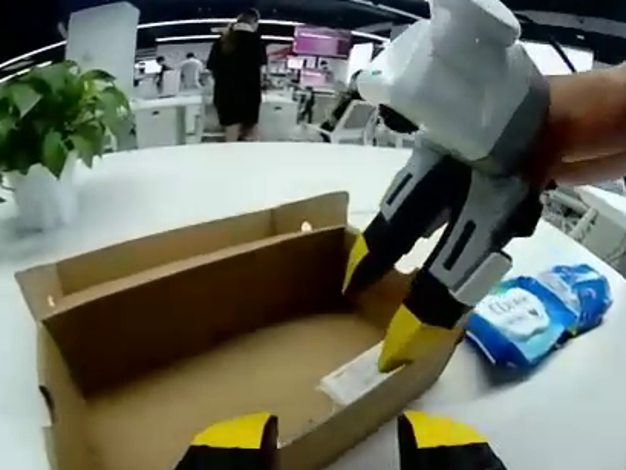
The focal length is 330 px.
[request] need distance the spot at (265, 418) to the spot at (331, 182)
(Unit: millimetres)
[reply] 655
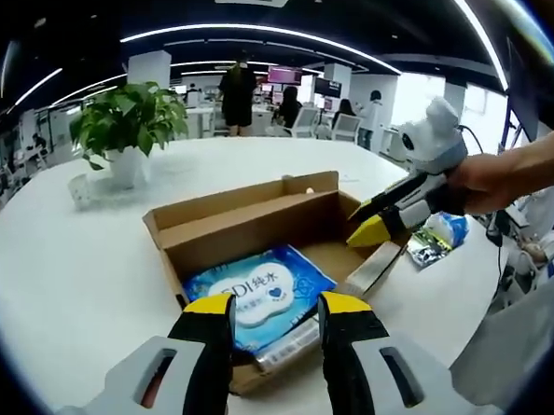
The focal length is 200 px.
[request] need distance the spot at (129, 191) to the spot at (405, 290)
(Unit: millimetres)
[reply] 683
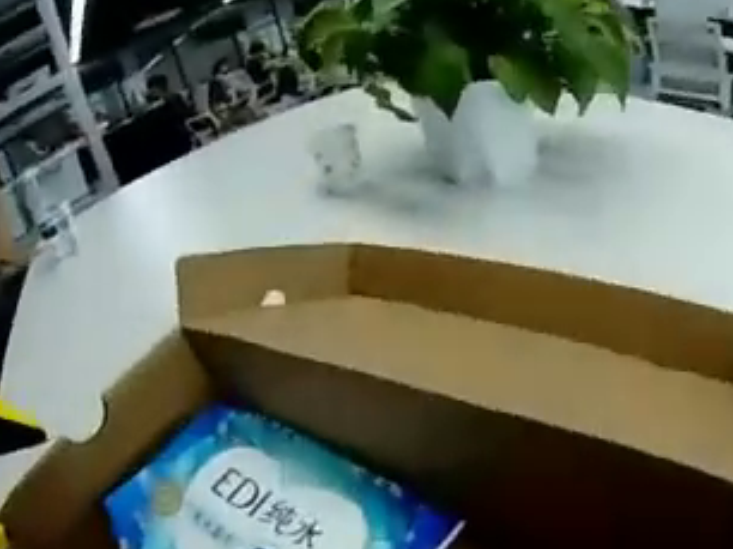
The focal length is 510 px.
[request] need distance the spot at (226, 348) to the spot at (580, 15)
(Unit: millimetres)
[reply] 463
